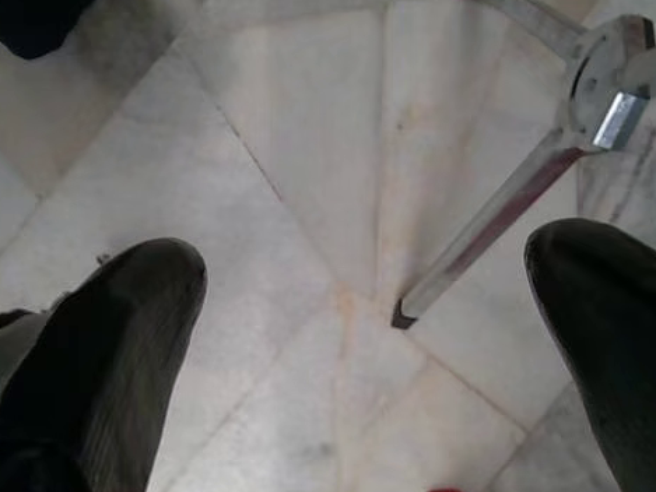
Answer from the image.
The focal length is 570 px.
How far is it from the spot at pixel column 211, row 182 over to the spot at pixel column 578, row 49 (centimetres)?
39.2
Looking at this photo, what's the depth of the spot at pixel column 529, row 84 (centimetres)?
67.8
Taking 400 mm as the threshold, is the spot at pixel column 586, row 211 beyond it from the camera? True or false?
true
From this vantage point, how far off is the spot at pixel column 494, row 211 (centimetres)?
47.2
